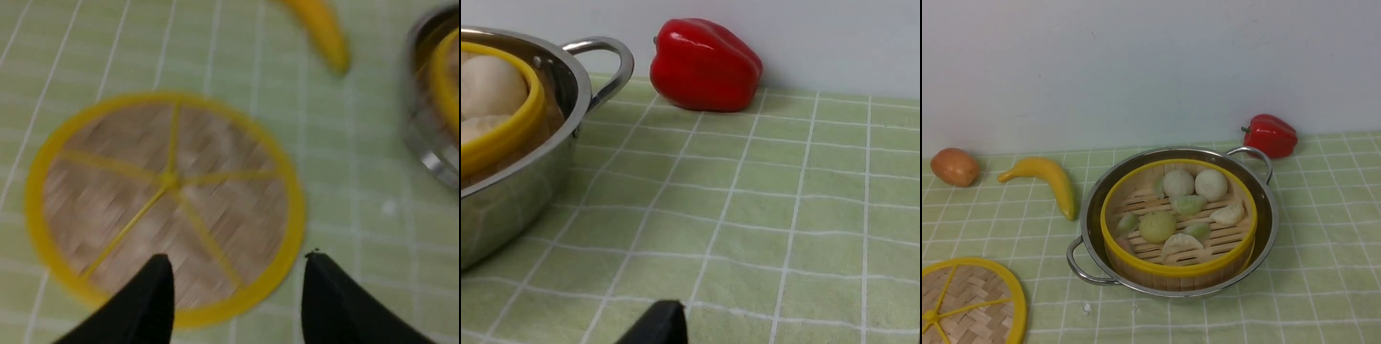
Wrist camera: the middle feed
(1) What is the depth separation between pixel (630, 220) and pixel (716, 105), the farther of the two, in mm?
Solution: Pixel (716, 105) is 128 millimetres farther back.
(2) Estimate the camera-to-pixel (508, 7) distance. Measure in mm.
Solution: Close to 624 millimetres.
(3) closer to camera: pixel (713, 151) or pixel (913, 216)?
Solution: Closer: pixel (913, 216)
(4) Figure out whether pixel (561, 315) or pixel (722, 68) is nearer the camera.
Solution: Pixel (561, 315), it seems.
